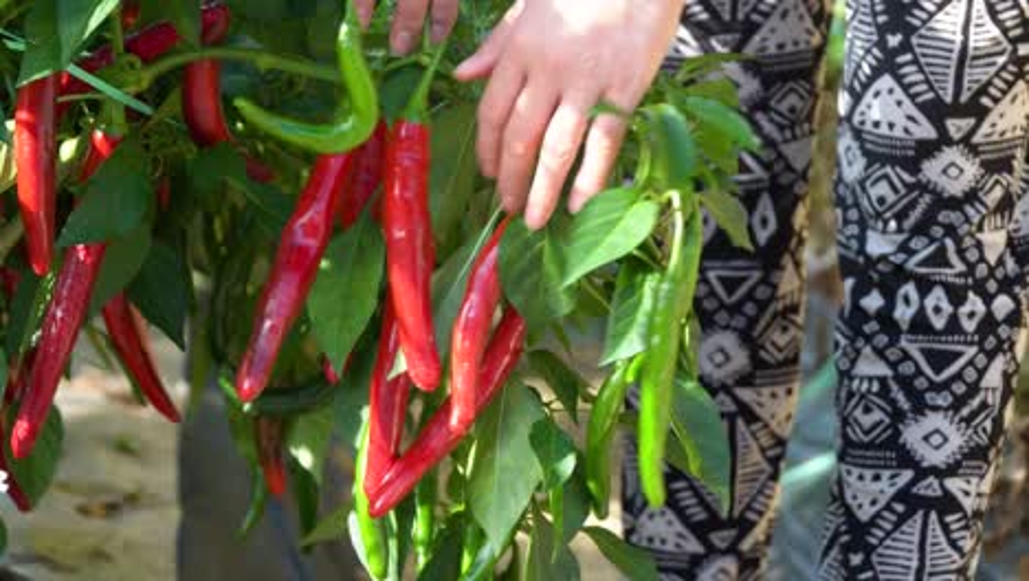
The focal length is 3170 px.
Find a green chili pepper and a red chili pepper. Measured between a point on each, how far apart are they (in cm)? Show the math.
Green chili pepper: at (667, 348), depth ≈ 152.2 cm
Red chili pepper: at (60, 320), depth ≈ 166.8 cm
Offset across the image ≈ 31.3 cm
Depth offset = 166.8 - 152.2 = 14.6 cm
Distance = √(offset across the image² + depth offset²) = √(31.3² + 14.6²) = 34.5 cm
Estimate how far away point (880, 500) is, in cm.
194.0
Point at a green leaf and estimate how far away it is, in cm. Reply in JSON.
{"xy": [504, 463], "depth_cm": 163.6}
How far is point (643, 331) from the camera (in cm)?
153.3
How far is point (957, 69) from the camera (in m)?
1.827
